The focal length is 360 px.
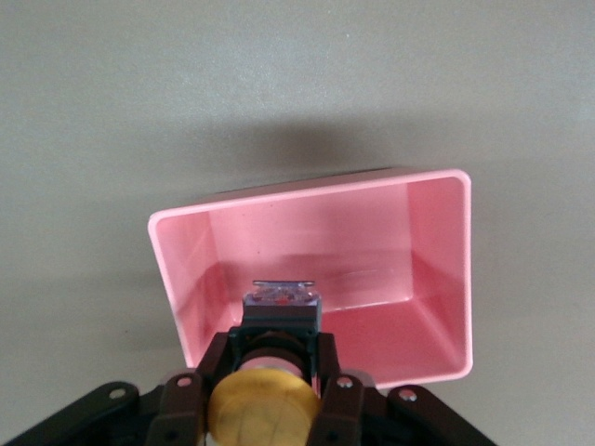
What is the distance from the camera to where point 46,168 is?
0.225 meters

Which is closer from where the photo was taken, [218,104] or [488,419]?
[218,104]

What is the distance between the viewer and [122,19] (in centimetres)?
20.4

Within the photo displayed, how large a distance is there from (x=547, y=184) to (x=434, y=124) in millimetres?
87

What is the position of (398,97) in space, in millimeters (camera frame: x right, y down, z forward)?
(60, -77, 217)

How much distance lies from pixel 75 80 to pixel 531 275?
12.69 inches

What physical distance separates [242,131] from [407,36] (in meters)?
0.112

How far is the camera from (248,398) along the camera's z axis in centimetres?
10.9

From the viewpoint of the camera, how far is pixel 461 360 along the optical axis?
19.1cm

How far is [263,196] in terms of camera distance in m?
0.166

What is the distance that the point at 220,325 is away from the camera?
0.226 metres

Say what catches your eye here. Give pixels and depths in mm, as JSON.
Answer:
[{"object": "yellow button", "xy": [263, 413], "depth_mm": 108}]

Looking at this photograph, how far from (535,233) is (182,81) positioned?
0.249m

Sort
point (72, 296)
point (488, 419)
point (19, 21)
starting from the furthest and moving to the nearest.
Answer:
point (488, 419)
point (72, 296)
point (19, 21)

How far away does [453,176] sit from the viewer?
16.1 cm

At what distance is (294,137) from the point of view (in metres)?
0.222

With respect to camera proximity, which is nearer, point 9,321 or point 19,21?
point 19,21

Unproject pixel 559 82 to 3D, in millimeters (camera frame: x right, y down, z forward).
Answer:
(157, -86, 216)
